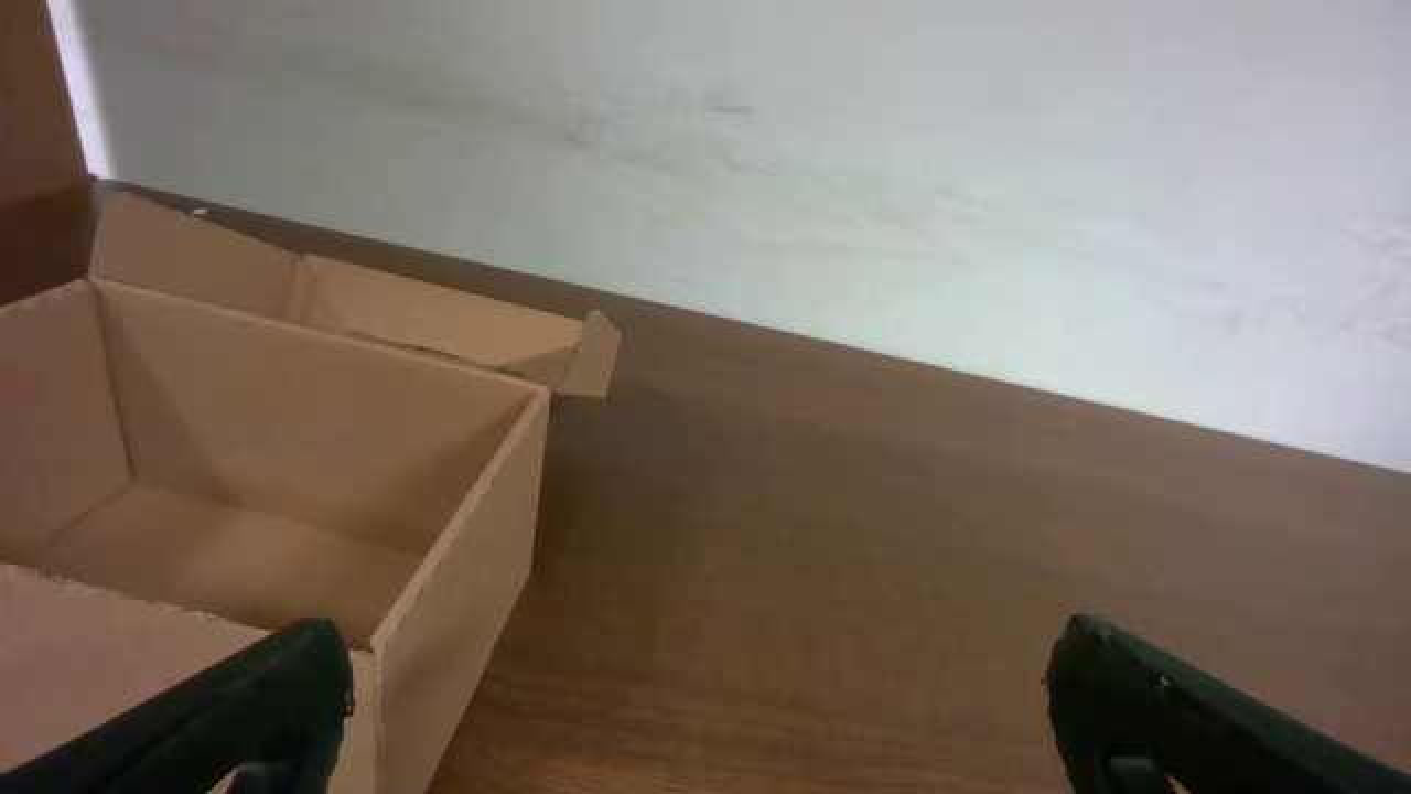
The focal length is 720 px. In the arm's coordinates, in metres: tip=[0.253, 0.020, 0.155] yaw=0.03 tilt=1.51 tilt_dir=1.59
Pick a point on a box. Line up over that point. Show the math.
Box: at (272, 470)
Spot straight below the gripper: below the picture
Gap right in the picture ≈ -0.167 m
Gap up in the picture ≈ 0.191 m
Picture right, in the arm's axes = (cos(yaw), sin(yaw)) = (cos(0.03), sin(0.03)) = (1.000, 0.030)
Picture up, in the arm's axes = (-sin(yaw), cos(yaw)) = (-0.030, 1.000)
Move = gap right · picture right + gap up · picture up = -0.167 · (1.000, 0.030) + 0.191 · (-0.030, 1.000) = (-0.173, 0.186) m
New position = tip + move = (0.253, 0.020) + (-0.173, 0.186) = (0.080, 0.206) m
Length of the move = √((-0.173)² + 0.186²) = 0.254 m
Already lined up (within 0.02 m)? 0.254 ≥ 0.02, so no
